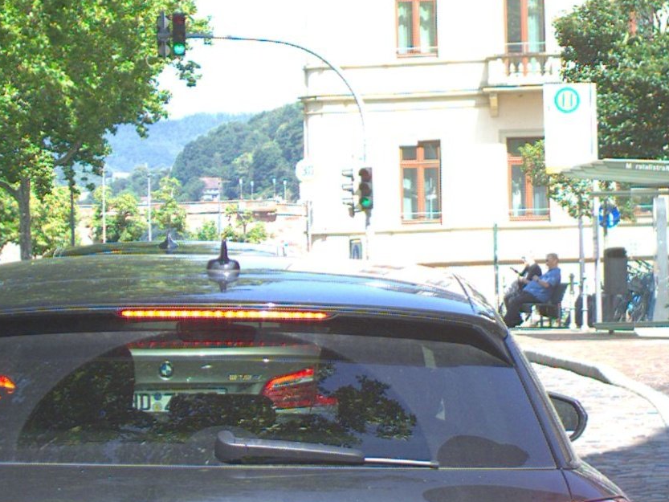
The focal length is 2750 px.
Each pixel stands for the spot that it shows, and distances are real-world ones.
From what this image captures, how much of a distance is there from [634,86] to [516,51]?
80.6 feet

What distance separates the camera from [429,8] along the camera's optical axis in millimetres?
69465

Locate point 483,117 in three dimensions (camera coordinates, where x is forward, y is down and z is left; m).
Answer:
(68.93, -3.30, -3.73)

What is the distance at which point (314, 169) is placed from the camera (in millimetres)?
68815

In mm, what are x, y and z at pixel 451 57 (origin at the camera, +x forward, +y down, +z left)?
(69003, -4802, -2921)

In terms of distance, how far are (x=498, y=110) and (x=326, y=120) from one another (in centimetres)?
429

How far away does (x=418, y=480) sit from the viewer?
4988 mm

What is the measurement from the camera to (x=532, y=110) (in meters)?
68.8

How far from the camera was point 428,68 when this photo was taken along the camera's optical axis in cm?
6910

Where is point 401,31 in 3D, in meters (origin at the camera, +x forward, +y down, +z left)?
(69.22, -5.46, -1.66)

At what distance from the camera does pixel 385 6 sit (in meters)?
69.2

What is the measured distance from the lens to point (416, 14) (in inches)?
2726

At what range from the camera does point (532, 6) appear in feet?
226

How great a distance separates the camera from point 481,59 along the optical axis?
69.0 meters
